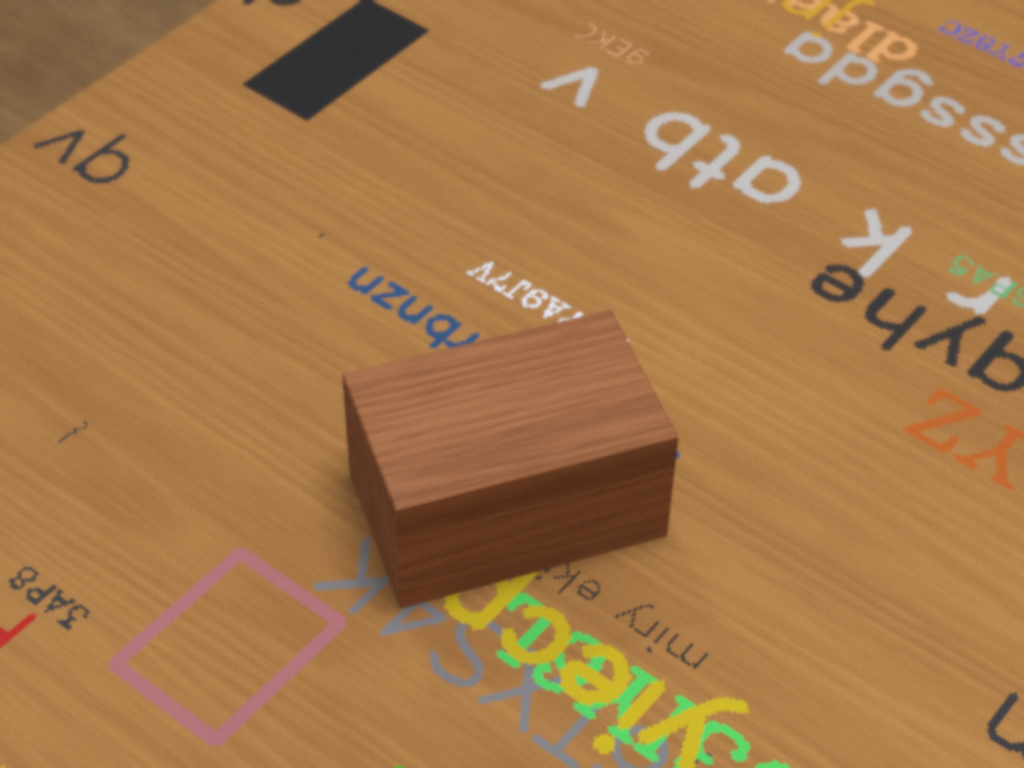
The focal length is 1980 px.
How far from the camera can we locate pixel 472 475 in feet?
1.090

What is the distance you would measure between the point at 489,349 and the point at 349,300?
56mm

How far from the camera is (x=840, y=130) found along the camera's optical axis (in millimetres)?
436

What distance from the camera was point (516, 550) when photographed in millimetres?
347

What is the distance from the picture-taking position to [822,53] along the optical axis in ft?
1.490

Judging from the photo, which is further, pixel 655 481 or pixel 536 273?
pixel 536 273

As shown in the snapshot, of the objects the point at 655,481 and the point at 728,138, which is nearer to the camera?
the point at 655,481

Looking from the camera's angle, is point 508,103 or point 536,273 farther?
point 508,103

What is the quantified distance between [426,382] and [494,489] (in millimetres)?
26

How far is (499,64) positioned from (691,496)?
5.14 inches

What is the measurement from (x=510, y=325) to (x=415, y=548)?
0.072m

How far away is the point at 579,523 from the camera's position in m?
0.347

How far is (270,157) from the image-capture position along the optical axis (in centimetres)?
42.8

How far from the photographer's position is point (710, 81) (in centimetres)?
44.7

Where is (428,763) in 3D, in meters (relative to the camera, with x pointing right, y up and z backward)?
(-0.014, -0.063, -0.327)

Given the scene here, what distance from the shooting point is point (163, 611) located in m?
0.347

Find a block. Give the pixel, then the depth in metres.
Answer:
[508,456], 0.335 metres

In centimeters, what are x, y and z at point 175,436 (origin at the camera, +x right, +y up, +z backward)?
(-6.4, -1.0, -37.4)
